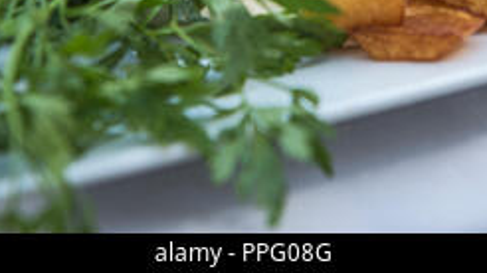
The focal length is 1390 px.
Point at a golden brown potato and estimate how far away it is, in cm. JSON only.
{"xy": [420, 34], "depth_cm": 40.7}
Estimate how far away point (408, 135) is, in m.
0.41
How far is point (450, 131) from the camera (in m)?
0.41
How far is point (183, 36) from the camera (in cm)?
39.8
